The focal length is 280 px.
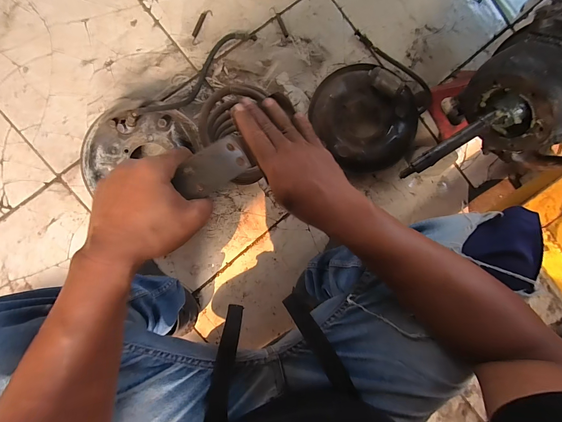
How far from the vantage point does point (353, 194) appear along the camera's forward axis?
275 millimetres

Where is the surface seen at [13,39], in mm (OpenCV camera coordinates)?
(-598, -384, 621)

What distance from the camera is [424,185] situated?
0.75m

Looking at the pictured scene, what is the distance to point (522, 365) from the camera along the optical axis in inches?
9.02

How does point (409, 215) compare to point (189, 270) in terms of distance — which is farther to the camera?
point (409, 215)

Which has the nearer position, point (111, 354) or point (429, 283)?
point (111, 354)

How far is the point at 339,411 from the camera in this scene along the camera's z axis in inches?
11.87

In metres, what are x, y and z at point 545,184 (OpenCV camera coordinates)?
(0.591, -0.059, 0.621)

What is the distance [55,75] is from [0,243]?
0.39 m

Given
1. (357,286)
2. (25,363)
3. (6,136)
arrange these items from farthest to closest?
(6,136) > (357,286) > (25,363)

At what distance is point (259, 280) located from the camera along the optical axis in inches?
27.35

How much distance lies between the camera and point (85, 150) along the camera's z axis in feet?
1.93

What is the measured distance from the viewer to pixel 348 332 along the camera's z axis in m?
0.35

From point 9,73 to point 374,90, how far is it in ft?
2.74

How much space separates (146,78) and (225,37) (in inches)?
8.46

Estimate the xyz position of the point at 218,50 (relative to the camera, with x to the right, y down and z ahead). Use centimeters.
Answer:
(-15.1, -38.9, 67.4)

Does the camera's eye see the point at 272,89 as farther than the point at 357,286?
Yes

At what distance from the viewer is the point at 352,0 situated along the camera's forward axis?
726 mm

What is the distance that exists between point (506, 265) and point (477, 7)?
0.83m

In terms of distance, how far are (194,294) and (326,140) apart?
49.8cm

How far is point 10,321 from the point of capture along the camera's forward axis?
25.6 cm

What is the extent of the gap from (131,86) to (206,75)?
0.18 metres

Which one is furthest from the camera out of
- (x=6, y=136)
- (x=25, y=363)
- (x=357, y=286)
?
(x=6, y=136)
